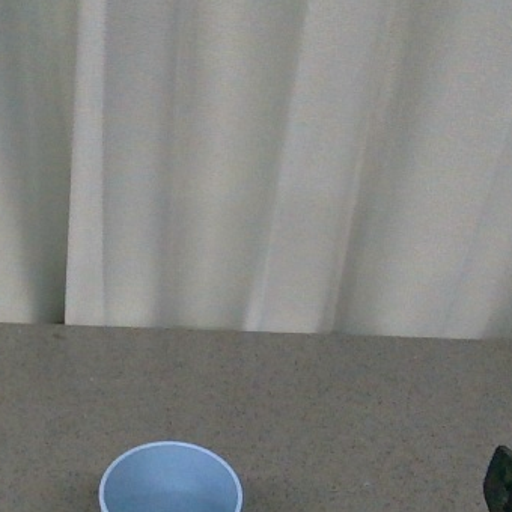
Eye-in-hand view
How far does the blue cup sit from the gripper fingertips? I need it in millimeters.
282 millimetres.
